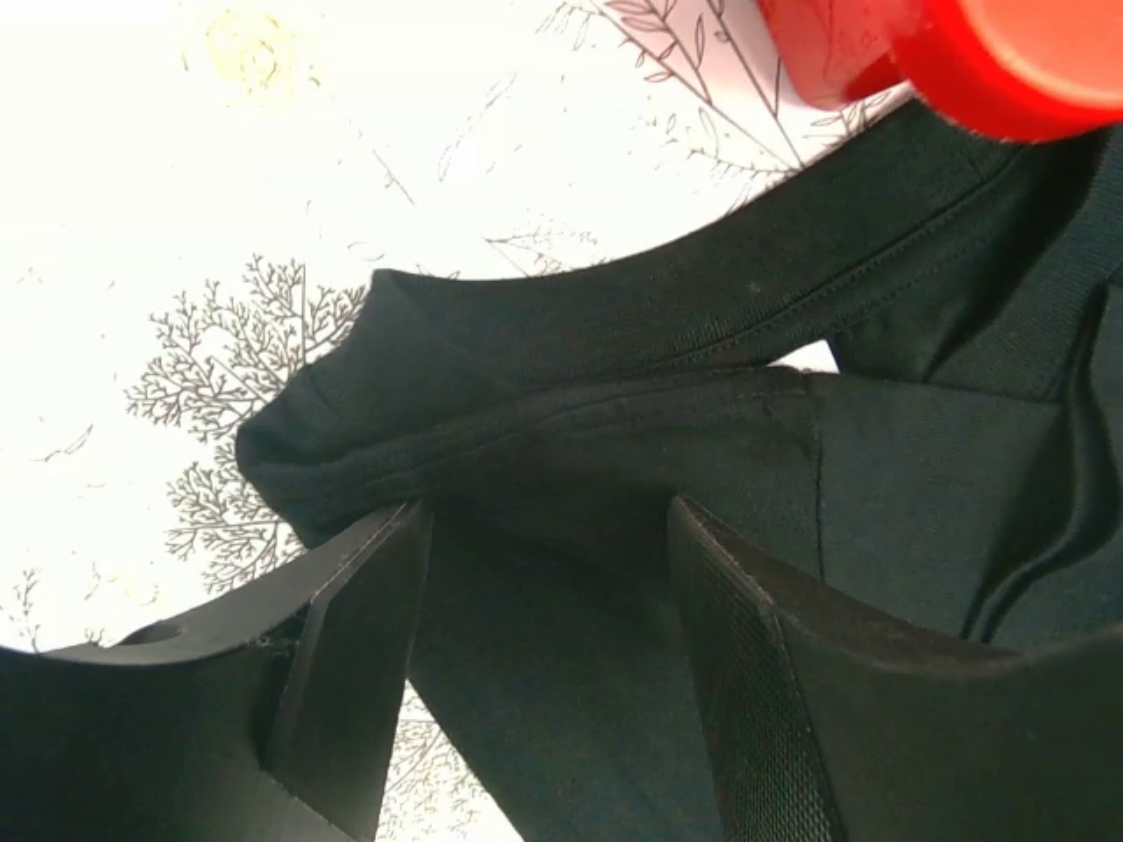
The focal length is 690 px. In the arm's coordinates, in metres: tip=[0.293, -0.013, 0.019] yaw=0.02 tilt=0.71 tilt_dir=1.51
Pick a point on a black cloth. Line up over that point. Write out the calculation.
Black cloth: pixel (937, 478)
Spot straight below the gripper: (540, 507)
Error right in the image: about 0.089 m
Error up in the image: about 0.005 m
Image right, in the arm's axes = (cos(yaw), sin(yaw)) = (cos(0.02), sin(0.02)) = (1.000, 0.020)
Image up, in the arm's axes = (-sin(yaw), cos(yaw)) = (-0.020, 1.000)
Move = error right * image right + error up * image up = 0.089 * (1.000, 0.020) + 0.005 * (-0.020, 1.000) = (0.089, 0.007) m
Goal = tip + move = (0.293, -0.013) + (0.089, 0.007) = (0.382, -0.006) m
Distance to move = sqrt(0.089^2 + 0.007^2) = 0.089 m
Lined up before moving (within 0.02 m)? 0.089 >= 0.02, so no
